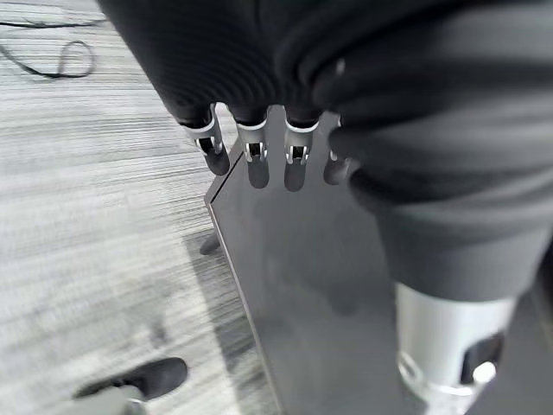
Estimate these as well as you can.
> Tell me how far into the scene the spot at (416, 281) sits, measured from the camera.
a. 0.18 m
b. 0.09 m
b.
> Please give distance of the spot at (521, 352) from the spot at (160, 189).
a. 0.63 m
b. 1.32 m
a.
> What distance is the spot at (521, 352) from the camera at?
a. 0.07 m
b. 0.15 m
b.
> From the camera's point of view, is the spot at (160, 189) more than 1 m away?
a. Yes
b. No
b.
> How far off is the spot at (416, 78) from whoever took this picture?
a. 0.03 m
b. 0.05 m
b.
